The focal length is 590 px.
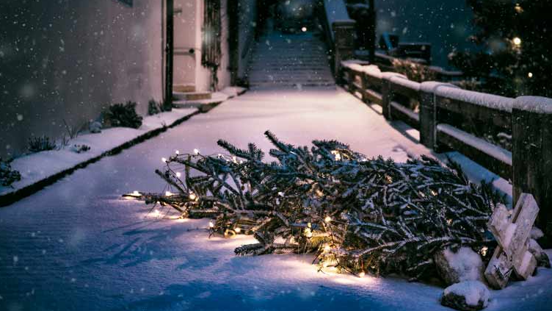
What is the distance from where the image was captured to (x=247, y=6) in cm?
2432

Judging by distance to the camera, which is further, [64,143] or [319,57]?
[319,57]

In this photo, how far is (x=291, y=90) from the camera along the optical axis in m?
19.5

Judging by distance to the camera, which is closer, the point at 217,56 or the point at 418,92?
the point at 418,92

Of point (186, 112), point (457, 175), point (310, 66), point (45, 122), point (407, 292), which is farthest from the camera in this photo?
point (310, 66)

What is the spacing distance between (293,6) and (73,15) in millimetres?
26250

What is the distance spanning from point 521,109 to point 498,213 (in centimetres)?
132

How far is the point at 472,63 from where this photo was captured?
11.3m

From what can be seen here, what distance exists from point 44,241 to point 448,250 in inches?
109

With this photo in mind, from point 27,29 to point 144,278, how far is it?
15.1 feet

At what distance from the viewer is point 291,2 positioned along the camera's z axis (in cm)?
3336

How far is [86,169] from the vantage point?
22.8 feet

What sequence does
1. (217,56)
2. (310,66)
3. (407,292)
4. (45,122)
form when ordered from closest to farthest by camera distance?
(407,292) → (45,122) → (217,56) → (310,66)

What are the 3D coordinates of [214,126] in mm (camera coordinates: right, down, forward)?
(-1172, -561, 11268)

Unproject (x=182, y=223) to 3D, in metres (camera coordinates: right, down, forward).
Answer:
(-0.75, 0.55, 4.72)

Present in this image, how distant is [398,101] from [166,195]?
24.4 ft

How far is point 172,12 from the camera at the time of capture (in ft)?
44.1

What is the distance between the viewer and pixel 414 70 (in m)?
14.7

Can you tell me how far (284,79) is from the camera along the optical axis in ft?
71.5

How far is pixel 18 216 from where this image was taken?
489 centimetres

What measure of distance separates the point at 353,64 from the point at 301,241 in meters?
13.7

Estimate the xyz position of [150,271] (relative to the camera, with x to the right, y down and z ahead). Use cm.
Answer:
(-76, 70, 356)

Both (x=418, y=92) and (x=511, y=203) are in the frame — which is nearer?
(x=511, y=203)
